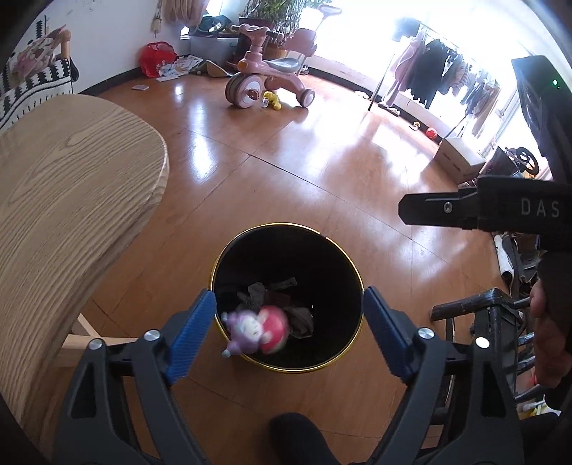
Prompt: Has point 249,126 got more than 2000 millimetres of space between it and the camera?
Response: no

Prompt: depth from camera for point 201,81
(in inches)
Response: Depth: 54.5 inches.

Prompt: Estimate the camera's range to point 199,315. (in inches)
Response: Roughly 3.5 inches.

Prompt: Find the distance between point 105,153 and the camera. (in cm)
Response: Point 105,153 sits about 13.0 centimetres away.

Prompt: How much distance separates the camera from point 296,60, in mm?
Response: I'd estimate 1194 millimetres.

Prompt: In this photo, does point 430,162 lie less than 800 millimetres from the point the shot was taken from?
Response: no

